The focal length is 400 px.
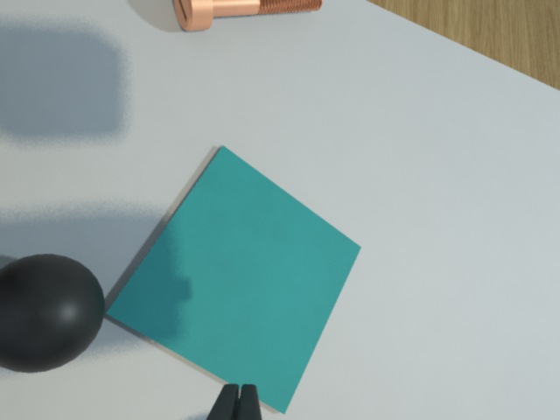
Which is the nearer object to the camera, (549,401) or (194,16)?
(194,16)

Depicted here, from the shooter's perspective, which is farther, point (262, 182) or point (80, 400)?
point (262, 182)

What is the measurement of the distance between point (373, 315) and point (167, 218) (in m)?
0.120

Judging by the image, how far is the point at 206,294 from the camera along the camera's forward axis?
180mm

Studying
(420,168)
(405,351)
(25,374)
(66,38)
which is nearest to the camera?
(25,374)

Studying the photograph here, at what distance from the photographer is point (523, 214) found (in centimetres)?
28.5

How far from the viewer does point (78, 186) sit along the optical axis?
0.558 feet

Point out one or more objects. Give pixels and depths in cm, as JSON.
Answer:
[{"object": "ball", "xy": [47, 312], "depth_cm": 12.3}, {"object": "tile", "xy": [240, 281], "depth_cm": 18.7}]

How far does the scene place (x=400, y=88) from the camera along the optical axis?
0.259m

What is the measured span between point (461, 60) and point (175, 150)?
22.1 cm

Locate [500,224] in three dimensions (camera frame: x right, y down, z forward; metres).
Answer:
(0.150, 0.010, 0.273)

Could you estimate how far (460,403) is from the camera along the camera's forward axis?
230 millimetres

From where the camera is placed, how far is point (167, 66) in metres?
0.197

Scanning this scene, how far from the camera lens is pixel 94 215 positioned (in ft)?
0.559

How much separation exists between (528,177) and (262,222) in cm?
21.7

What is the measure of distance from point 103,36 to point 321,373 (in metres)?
0.192

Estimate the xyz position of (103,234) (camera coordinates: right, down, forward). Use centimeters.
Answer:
(-7.5, 1.1, 17.0)

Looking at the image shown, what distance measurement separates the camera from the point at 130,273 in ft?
0.564
